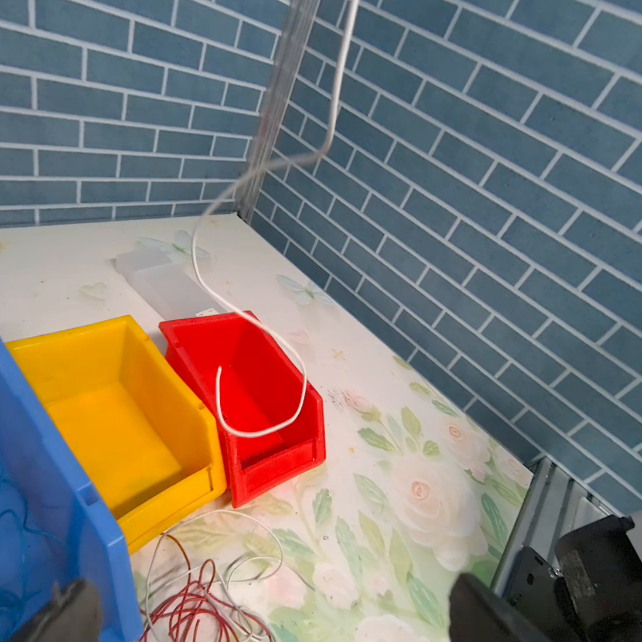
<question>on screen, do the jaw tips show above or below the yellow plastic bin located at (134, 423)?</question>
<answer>below</answer>
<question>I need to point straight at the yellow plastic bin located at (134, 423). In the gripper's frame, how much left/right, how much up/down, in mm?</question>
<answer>left by 137 mm; down by 143 mm</answer>
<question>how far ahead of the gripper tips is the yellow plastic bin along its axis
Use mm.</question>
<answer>261 mm</answer>
